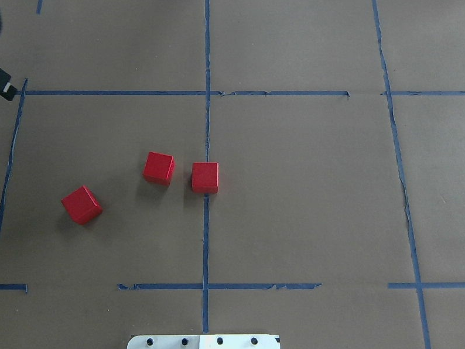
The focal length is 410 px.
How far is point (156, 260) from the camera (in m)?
0.77
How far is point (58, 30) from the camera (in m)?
0.95
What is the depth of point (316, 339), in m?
0.73
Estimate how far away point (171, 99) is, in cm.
89.1
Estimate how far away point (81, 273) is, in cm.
76.2
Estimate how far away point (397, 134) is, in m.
0.86
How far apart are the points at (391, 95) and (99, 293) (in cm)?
72.4
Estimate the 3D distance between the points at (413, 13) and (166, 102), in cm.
62.7
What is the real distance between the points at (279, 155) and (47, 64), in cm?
55.5
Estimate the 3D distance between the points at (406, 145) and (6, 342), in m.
0.85
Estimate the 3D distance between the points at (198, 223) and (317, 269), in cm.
23.9
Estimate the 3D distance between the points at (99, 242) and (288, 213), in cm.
36.9
